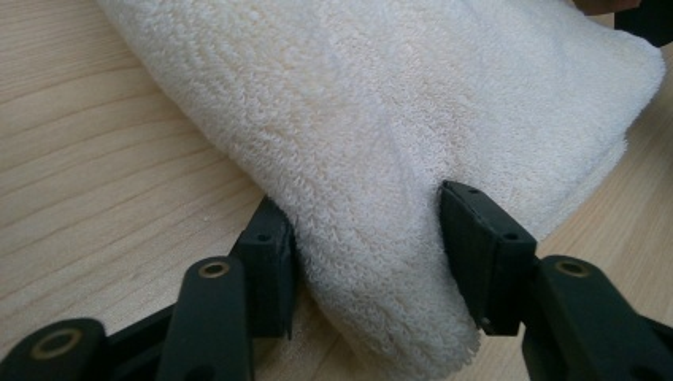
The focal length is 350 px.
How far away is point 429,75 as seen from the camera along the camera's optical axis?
109mm

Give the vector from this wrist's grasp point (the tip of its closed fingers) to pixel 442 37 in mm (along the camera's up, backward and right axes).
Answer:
(61, -5, 27)

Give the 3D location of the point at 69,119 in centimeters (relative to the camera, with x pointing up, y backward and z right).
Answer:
(2.3, -11.0, -8.6)

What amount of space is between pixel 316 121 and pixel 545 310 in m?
0.063

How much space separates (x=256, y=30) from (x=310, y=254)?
5.7 centimetres

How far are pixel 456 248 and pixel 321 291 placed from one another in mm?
35

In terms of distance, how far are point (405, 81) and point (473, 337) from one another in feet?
0.239

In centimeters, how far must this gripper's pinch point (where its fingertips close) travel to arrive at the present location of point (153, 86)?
8.9

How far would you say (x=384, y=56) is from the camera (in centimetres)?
10.6

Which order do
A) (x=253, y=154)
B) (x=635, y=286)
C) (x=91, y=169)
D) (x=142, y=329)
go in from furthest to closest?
(x=635, y=286) → (x=91, y=169) → (x=253, y=154) → (x=142, y=329)

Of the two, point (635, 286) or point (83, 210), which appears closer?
point (83, 210)

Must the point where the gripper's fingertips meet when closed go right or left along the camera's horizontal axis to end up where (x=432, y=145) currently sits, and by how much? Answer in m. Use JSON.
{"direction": "right", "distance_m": 0.018}

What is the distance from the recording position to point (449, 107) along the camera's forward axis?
0.347ft

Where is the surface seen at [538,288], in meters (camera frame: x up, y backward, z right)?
(-0.019, -0.066, 0.039)

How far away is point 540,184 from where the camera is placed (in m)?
0.104

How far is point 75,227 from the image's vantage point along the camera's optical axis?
0.096 m

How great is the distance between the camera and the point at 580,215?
0.495 ft

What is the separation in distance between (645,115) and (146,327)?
0.870ft

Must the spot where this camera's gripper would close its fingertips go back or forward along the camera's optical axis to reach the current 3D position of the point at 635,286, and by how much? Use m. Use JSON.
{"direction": "forward", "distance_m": 0.027}

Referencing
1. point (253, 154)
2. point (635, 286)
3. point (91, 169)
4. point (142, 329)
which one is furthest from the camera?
point (635, 286)

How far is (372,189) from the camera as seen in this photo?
0.277 ft

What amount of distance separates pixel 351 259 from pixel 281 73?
0.160 feet

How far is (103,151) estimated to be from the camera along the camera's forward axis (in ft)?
0.354

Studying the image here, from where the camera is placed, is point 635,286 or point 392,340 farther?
point 635,286

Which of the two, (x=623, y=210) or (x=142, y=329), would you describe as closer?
(x=142, y=329)

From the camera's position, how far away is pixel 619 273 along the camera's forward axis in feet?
0.463

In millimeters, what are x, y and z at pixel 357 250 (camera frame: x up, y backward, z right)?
(-14, -80, 5)
